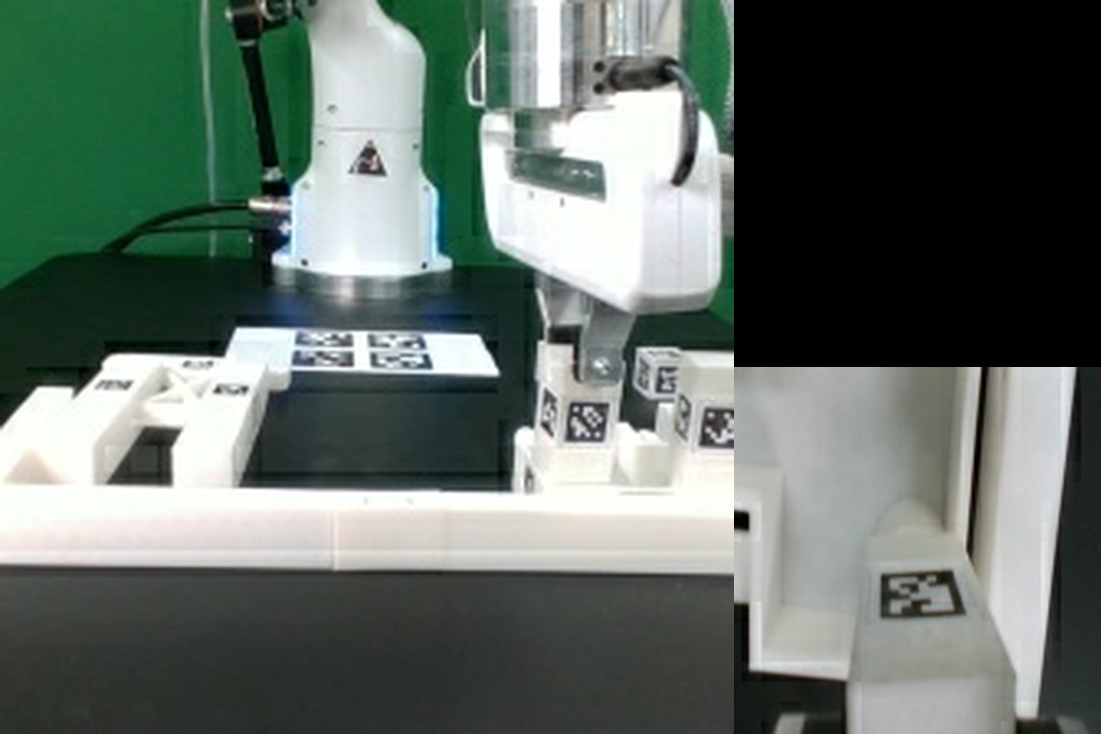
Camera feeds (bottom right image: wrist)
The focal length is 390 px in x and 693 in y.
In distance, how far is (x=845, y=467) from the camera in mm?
153

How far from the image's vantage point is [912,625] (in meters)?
0.082

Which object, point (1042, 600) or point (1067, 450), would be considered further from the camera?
point (1067, 450)

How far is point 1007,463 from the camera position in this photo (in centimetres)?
12.9

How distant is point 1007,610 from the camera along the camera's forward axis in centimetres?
13.5

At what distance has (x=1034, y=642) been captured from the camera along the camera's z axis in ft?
0.452

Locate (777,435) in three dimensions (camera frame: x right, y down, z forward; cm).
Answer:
(-5.3, -2.5, 14.9)

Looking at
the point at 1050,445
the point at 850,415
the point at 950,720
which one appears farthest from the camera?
the point at 850,415

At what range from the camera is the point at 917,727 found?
70 millimetres

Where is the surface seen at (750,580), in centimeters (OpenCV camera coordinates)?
(-6.0, 0.6, 14.0)

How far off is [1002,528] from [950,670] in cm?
6.6

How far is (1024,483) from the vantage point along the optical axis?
0.129 m

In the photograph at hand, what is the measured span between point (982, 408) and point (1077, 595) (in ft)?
0.202

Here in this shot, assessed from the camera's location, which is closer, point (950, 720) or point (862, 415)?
point (950, 720)

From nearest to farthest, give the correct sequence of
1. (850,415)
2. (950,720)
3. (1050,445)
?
(950,720)
(1050,445)
(850,415)

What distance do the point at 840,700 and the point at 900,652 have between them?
10.2 centimetres

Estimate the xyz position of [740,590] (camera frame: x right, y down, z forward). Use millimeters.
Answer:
(-64, 8, 141)

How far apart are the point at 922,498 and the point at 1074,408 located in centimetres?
6.3

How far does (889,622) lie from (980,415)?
0.271 ft

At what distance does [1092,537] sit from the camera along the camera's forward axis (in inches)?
6.49

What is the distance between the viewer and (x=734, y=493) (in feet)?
0.414

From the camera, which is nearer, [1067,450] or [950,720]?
[950,720]
